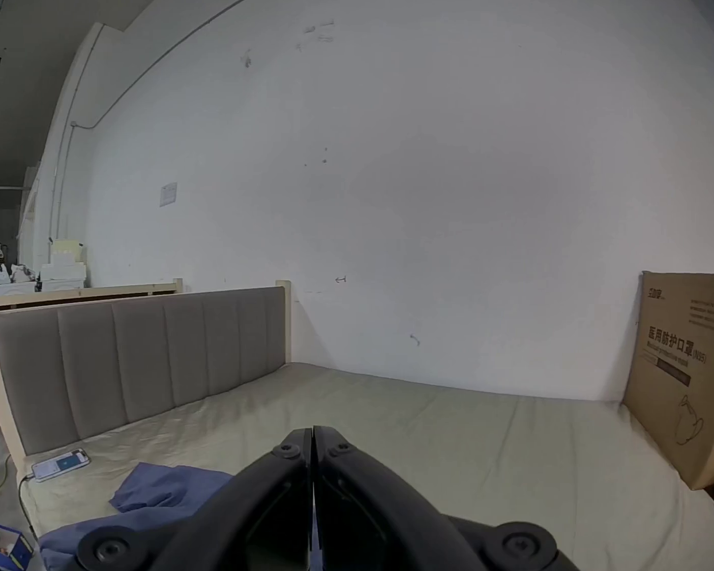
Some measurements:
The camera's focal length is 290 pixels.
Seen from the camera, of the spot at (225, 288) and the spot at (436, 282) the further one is the spot at (225, 288).
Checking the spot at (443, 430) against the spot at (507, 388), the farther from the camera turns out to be the spot at (507, 388).
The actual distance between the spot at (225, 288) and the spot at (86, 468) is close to 124.7 centimeters.
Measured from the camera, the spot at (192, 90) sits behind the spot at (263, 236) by 24.2 centimeters.
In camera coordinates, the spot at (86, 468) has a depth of 34.7 centimeters.
